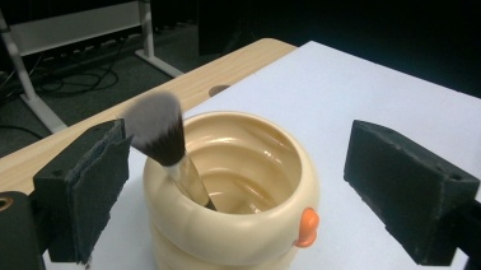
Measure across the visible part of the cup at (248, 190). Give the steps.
Real span ≈ 9.5 cm
Edge pixels: (144, 190), (318, 190)
Apparent span = 318 − 144 = 174 px
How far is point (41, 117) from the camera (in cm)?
134.0
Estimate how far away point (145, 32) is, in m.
1.710
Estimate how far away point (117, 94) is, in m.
1.547
